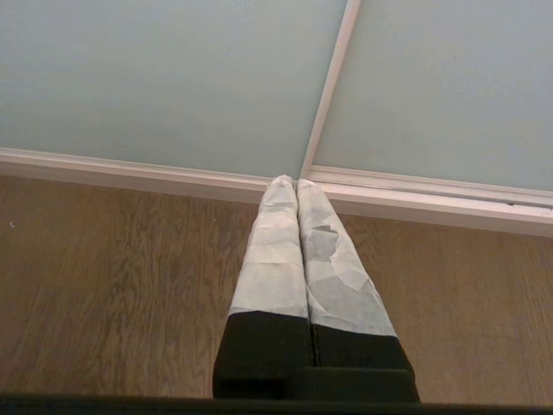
Along the viewing direction, how far away is point (484,174), in metres?
roughly 0.672m
From the camera's point of view, which is nearer: point (526,136) or point (503,290)?
point (526,136)
How far into the scene is point (290,98), counting from the camera, in metres?
roughly 0.536m
What's the z-distance of point (171,349) from the camera, in metres?
roughly 0.658m
How far from the camera would you say point (511,142) is, in metres?
roughly 0.591m
